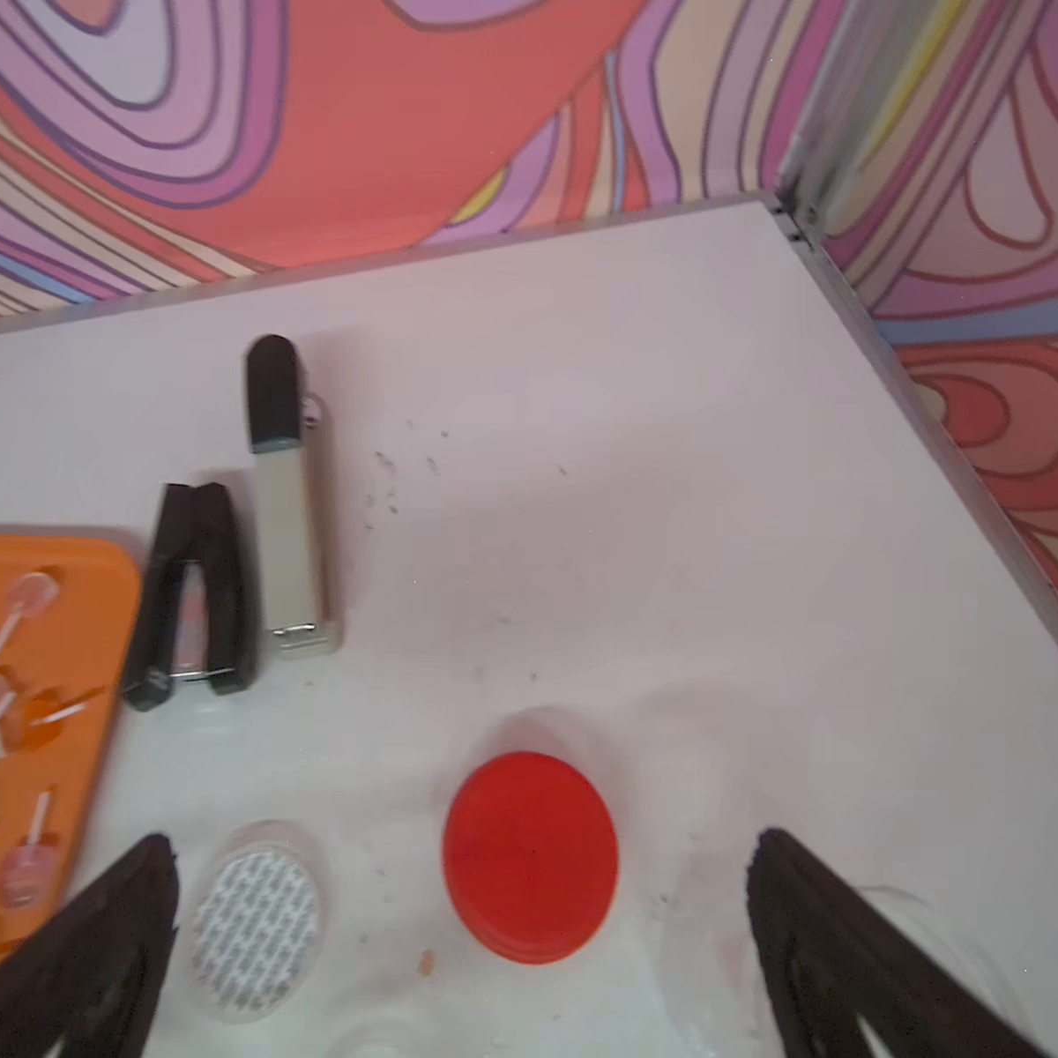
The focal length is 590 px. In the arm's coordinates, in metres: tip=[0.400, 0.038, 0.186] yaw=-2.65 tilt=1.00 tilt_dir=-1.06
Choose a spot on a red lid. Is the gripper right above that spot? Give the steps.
Red lid: pixel (529, 855)
Spot straight below the gripper: (478, 888)
Error right in the image ~ 0.019 m
Error up in the image ~ 0.010 m
Image right, in the arm's axes = (cos(yaw), sin(yaw)) = (cos(-2.65), sin(-2.65)) = (-0.882, -0.472)
Image up, in the arm's axes = (-sin(yaw), cos(yaw)) = (0.472, -0.882)
Move = error right * image right + error up * image up = 0.019 * (-0.882, -0.472) + 0.010 * (0.472, -0.882) = (-0.012, -0.018) m
Goal = tip + move = (0.400, 0.038) + (-0.012, -0.018) = (0.388, 0.020) m
Length of the move = sqrt((-0.012)**2 + (-0.018)**2) = 0.022 m
Lined up (within 0.02 m)? 0.022 >= 0.02, so no
